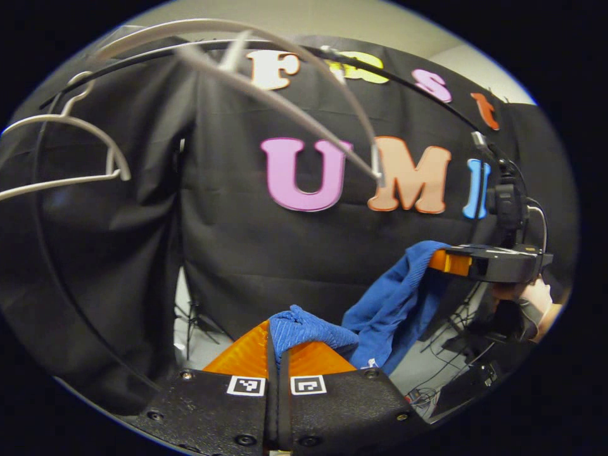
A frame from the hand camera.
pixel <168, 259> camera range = 0.65 metres
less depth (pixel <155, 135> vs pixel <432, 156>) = Pixel <155, 135>
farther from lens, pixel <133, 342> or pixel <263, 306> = Pixel <263, 306>
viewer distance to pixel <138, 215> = 0.48 metres
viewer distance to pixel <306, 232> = 0.71 metres
